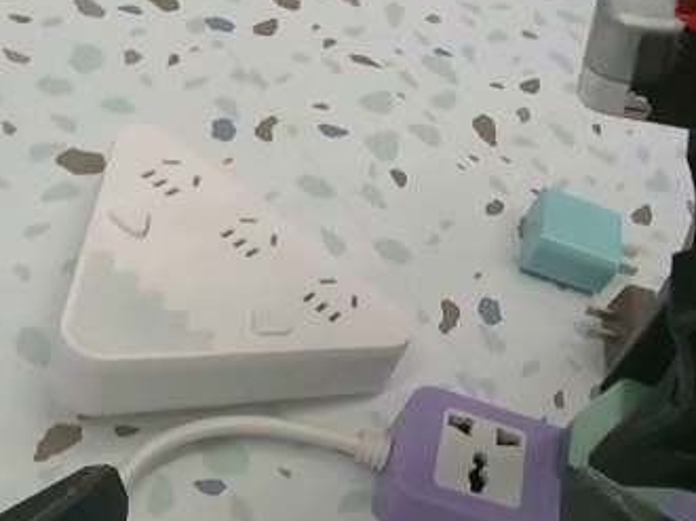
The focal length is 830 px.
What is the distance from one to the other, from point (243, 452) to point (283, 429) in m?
0.018

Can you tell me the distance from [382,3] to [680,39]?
1.282 feet

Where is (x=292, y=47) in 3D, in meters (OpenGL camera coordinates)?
(-0.030, 0.116, -0.469)

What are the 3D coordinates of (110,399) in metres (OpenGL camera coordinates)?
(-0.080, -0.047, -0.278)

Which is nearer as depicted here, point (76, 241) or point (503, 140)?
point (76, 241)

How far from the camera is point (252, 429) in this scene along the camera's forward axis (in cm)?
31.4

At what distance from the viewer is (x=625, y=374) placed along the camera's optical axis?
0.279 m

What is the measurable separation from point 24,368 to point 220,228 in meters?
0.090

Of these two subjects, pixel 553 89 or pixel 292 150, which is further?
pixel 553 89

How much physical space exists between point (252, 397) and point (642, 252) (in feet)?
0.792

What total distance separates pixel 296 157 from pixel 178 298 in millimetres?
142

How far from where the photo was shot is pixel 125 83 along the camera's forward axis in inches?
16.43

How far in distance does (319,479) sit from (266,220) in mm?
108

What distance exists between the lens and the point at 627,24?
0.503 ft

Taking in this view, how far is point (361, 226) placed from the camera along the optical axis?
0.397 m

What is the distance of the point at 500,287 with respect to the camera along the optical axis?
39.6 cm

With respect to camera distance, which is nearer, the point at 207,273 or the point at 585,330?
the point at 207,273

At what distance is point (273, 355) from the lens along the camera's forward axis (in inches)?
11.56

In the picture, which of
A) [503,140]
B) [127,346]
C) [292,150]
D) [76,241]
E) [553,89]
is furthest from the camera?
[553,89]

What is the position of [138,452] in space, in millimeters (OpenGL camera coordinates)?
(-76, -70, -297)

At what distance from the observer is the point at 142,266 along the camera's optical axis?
11.76 inches

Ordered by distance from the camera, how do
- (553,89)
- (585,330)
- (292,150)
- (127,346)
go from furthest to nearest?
(553,89)
(292,150)
(585,330)
(127,346)

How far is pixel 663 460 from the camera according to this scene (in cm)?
24.8
